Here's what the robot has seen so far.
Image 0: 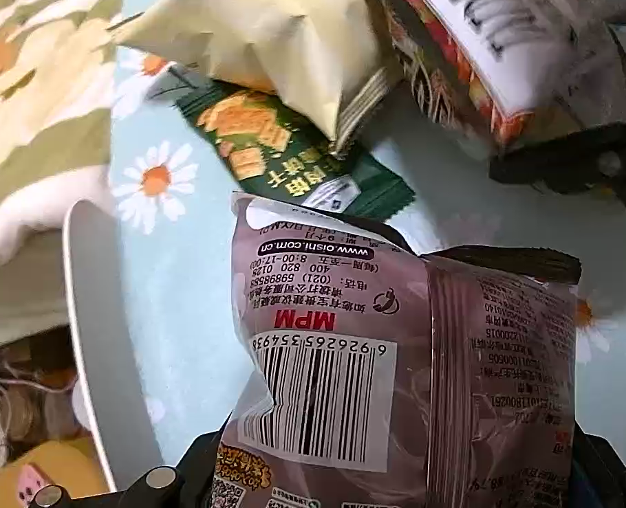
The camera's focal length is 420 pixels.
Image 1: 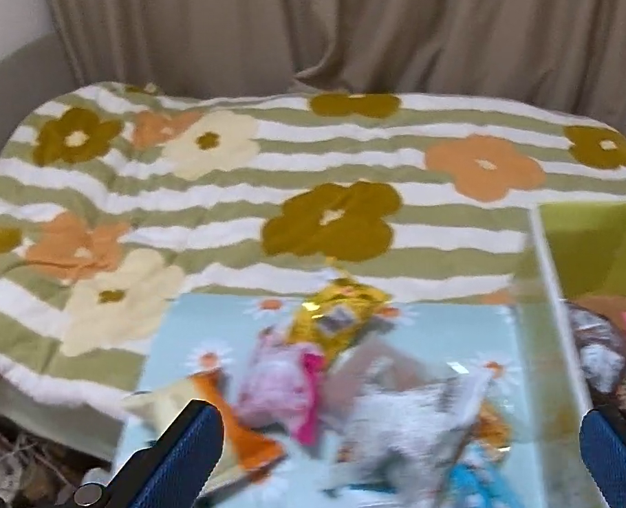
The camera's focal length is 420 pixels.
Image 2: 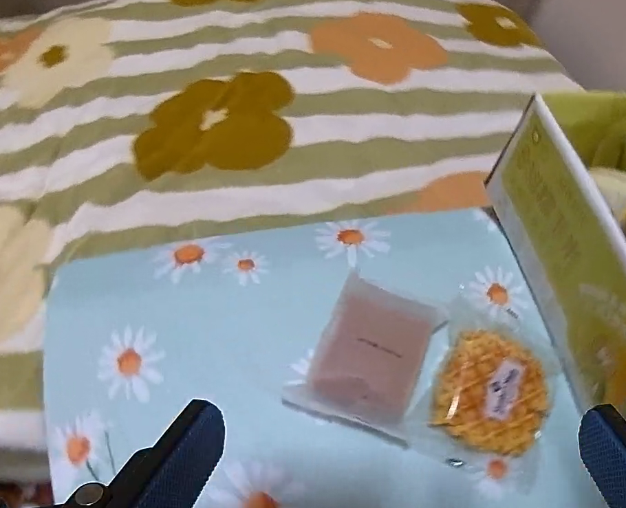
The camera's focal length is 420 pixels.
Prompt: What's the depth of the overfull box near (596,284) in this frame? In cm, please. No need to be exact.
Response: The camera is 26 cm from the overfull box near (596,284).

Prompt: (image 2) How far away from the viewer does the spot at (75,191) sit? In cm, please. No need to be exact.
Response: 64 cm, roughly.

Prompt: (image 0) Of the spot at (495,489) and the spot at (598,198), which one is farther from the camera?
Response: The spot at (598,198) lies farther out.

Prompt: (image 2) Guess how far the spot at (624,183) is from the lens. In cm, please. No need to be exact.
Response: 32 cm.

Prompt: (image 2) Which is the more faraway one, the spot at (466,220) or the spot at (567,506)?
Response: It would be the spot at (466,220).

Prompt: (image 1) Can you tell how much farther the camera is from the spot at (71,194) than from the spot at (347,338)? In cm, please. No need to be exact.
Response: Depth difference is 61 cm.

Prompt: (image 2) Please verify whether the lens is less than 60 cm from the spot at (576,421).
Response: Yes

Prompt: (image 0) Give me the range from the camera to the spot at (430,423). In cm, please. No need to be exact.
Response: About 7 cm from the camera.

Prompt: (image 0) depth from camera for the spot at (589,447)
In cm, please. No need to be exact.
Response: About 7 cm from the camera.

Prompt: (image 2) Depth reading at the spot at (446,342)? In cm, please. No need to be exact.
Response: It's 33 cm away.

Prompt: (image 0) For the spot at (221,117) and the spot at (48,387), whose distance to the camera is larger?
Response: It would be the spot at (48,387).

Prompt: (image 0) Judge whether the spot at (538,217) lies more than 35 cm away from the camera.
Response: No

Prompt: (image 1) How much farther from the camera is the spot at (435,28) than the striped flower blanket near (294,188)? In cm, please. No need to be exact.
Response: Depth difference is 22 cm.

